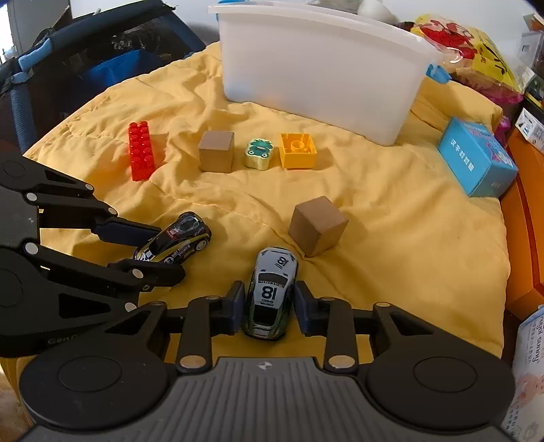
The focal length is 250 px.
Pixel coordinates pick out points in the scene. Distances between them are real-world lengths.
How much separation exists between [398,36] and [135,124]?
0.29 meters

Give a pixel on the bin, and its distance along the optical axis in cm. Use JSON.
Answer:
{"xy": [319, 68], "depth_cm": 23.7}

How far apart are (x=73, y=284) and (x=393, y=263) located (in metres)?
0.21

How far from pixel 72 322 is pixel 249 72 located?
0.31 meters

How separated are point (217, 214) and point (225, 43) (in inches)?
8.70

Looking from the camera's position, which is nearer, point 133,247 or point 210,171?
point 133,247

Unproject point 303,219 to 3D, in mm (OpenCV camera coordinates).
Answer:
(23, -6, 176)

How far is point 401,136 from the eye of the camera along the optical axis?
0.30 m

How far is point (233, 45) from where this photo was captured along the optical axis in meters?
0.25

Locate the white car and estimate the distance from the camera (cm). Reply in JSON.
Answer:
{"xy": [271, 290], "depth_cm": 13.7}

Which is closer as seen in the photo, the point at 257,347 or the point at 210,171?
the point at 257,347

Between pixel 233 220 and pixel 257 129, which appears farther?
pixel 257 129

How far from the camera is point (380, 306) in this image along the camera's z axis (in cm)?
8.7

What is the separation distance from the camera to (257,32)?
0.22 metres

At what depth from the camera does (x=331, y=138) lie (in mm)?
269

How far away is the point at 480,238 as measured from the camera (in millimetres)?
198

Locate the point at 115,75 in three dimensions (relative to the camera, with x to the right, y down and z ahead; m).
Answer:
(-0.414, -0.412, 0.498)

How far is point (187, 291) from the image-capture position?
16.2 centimetres

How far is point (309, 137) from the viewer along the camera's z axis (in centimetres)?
24.1
